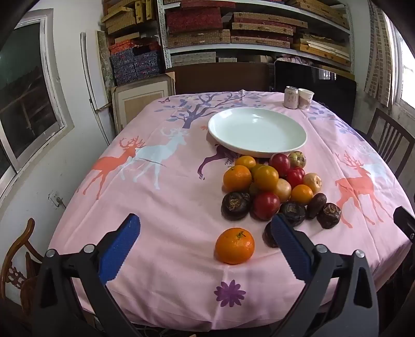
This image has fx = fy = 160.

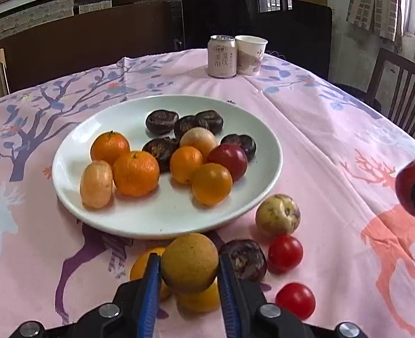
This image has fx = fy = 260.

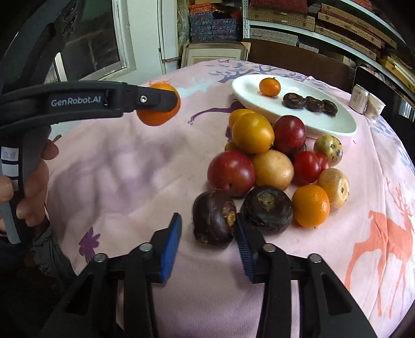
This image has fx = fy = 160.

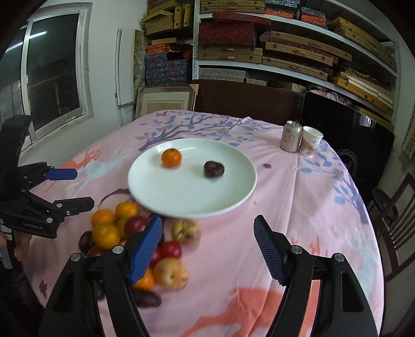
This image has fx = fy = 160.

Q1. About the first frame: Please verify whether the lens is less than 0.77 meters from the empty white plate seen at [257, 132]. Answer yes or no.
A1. Yes.

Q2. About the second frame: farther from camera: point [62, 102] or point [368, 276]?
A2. point [62, 102]

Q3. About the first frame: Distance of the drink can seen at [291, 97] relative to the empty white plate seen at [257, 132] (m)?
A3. 0.322

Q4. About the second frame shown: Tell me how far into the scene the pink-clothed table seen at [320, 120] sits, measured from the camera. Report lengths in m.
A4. 0.403

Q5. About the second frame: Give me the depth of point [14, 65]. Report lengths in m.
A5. 0.899

